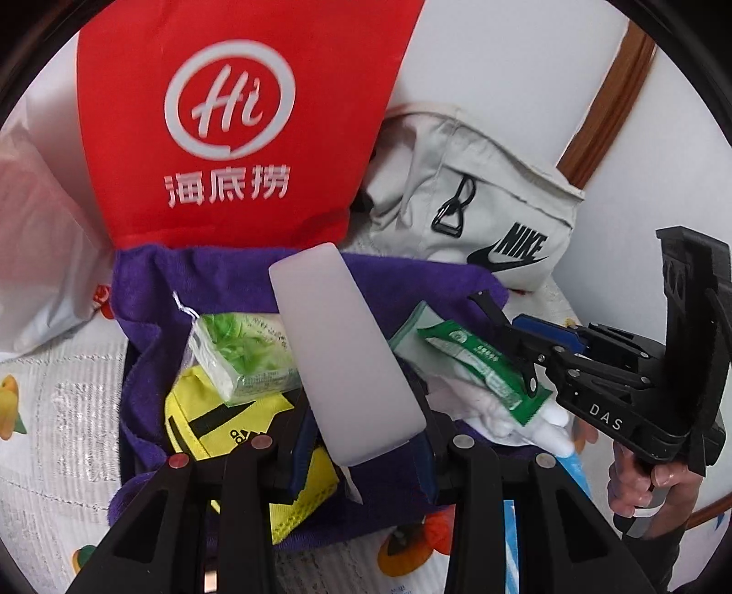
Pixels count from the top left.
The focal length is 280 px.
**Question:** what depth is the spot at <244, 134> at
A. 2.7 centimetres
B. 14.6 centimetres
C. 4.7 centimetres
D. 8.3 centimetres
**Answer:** B

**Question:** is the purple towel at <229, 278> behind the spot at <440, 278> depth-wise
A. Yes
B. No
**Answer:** B

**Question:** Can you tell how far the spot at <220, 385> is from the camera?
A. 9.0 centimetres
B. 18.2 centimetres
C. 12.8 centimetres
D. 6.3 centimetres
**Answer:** C

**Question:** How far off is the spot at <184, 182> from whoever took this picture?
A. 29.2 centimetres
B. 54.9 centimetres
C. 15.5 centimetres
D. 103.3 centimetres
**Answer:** C

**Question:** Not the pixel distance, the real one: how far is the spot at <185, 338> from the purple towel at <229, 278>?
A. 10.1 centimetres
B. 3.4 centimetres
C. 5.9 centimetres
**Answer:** C

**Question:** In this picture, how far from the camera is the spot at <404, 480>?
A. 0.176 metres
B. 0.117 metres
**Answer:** A

